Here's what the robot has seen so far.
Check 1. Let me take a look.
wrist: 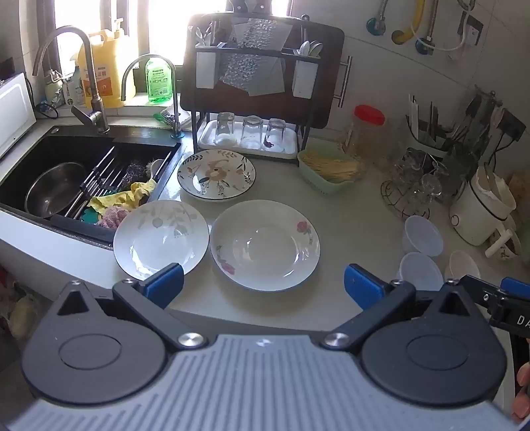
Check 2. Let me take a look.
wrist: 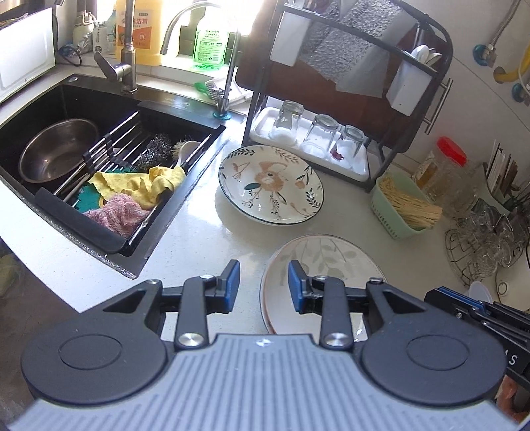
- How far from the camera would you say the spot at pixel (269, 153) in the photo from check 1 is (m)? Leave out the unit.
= 0.654
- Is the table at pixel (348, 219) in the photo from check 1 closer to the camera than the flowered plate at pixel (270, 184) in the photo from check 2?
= no
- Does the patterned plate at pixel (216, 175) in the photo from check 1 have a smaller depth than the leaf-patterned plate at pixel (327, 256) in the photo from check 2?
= no
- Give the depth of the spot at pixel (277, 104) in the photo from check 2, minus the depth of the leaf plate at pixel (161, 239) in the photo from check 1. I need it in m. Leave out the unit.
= 0.127
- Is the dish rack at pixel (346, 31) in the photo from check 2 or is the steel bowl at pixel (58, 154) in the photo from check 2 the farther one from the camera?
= steel bowl
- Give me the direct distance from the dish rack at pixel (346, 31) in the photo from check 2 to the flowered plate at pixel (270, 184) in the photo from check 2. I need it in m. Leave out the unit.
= 0.294
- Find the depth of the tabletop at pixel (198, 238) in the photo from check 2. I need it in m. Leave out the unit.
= 0.352
